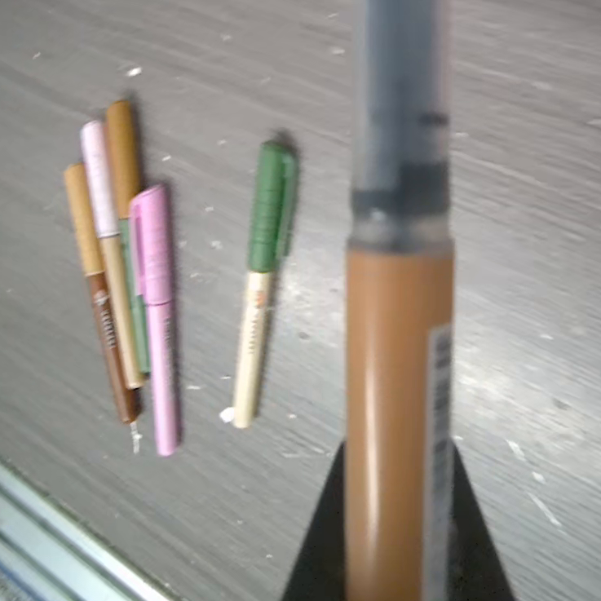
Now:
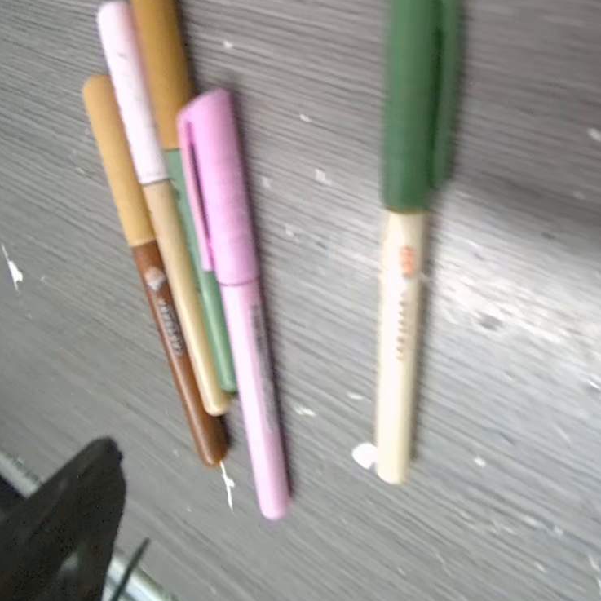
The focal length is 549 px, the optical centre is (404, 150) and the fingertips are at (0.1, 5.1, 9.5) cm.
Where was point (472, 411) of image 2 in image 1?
[290, 386]
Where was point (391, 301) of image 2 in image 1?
[248, 320]
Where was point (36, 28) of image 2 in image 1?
[29, 120]
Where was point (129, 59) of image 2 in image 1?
[100, 159]
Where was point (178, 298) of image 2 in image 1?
[116, 311]
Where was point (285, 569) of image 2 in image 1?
[170, 493]
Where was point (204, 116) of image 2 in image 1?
[147, 201]
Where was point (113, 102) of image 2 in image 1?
[86, 183]
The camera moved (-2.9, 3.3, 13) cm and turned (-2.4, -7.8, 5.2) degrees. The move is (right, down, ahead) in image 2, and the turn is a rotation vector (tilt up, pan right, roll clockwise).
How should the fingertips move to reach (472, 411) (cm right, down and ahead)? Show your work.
In image 1: (290, 386)
Lens distortion: small
Without the rotation = (290, 386) rotated by (2.4, 7.8, -5.2) degrees = (387, 361)
Shift in x = 387 - 472 = -85 px
Pixels from centre = 387 - 404 = -17 px
Depth = (focal length · move right - pixels from centre · move ahead) / shift = (549 · (-2.9) - (-17) · 13) / (-85) = (-1592.1 - (-221)) / (-85) = -1371.1 / (-85) = 16.1 cm
Right of the camera ≈ 2.0 cm
Down from the camera ≈ 7.1 cm
From the fingertips = (right, down, depth) - fingertips = (2.0, 7.1, 16.1) - (0.1, 5.1, 9.5) = (1.9, 2.0, 6.6) cm
Between the fingers? no
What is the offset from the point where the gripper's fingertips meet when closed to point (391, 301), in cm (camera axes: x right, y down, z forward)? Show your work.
In image 1: (248, 320)
Lens distortion: small, but non-square pixels can throw off triangulation
Estimated depth ≈ 15.3 cm
Right of the camera ≈ -0.3 cm
Down from the camera ≈ 3.9 cm
From the fingertips = (right, down, depth) - fingertips = (-0.3, 3.9, 15.3) - (0.1, 5.1, 9.5) = (-0.4, -1.2, 5.8) cm
Between the fingers? no
